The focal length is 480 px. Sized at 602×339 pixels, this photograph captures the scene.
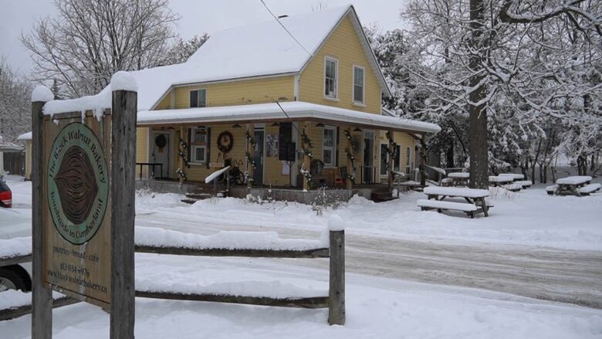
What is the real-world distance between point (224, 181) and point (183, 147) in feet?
7.65

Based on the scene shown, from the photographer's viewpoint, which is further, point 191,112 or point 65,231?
point 191,112

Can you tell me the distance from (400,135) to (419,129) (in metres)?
7.13

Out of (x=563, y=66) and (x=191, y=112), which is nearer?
(x=563, y=66)

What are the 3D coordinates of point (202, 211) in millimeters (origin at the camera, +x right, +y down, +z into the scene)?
(-3400, 1466, 16719)

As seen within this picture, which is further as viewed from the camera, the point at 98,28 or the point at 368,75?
the point at 98,28

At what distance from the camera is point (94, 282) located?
351 centimetres

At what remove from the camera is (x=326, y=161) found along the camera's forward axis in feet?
72.5

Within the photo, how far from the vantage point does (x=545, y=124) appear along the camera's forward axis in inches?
1235

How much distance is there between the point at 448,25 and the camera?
17969mm

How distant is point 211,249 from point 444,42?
15503 mm

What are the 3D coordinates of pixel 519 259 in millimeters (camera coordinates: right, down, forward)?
(4245, 1743, 9422)

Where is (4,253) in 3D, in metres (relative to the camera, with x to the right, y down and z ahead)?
(-3.11, 0.88, 5.08)

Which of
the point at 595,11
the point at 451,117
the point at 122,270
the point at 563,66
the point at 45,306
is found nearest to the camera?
the point at 122,270

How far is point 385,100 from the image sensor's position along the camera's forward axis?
119 feet

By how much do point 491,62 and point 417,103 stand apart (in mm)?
19520

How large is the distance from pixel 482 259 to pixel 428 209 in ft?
23.1

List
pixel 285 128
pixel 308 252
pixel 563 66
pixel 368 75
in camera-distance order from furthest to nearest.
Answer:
pixel 368 75 → pixel 285 128 → pixel 563 66 → pixel 308 252

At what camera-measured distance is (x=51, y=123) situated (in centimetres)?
393

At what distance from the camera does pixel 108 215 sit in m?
3.39

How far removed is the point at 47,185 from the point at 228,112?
14.7m

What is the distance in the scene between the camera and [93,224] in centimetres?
352

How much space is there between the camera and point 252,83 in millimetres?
21391
